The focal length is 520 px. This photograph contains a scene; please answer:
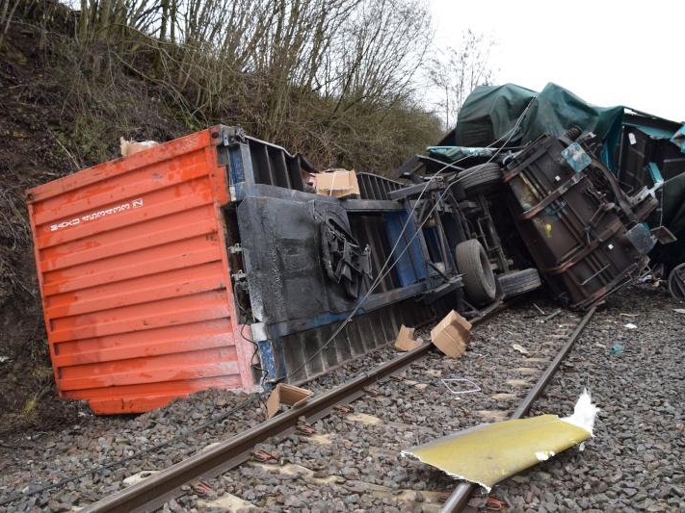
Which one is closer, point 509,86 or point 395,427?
point 395,427

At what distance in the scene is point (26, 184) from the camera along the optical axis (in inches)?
269

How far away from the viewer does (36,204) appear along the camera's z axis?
550 cm

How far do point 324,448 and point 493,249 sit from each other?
6.45 metres

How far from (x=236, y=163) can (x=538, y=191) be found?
579 centimetres

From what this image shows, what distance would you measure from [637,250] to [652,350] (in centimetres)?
279

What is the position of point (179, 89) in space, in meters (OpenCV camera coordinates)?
(-3.02, -3.10, 9.63)

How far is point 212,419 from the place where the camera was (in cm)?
391

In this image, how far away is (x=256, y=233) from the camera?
4414 millimetres

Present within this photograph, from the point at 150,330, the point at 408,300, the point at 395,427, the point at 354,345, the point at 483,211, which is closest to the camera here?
the point at 395,427

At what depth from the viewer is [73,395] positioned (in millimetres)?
5427

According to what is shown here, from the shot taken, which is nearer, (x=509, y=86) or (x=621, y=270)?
(x=621, y=270)

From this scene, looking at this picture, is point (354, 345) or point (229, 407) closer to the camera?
point (229, 407)

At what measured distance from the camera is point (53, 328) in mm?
5487

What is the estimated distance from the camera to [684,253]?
10514mm

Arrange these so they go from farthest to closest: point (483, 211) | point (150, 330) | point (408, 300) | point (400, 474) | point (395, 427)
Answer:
point (483, 211) → point (408, 300) → point (150, 330) → point (395, 427) → point (400, 474)

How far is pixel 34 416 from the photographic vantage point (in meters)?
5.18

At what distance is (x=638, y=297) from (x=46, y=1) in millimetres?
11393

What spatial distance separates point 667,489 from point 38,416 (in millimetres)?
5371

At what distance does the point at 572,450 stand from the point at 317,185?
3.66 metres

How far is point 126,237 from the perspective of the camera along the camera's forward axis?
16.0 ft

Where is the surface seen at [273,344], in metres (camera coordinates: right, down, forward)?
(-0.58, 0.74, 4.36)

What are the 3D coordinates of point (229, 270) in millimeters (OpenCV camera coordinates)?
(-950, 122, 4372)
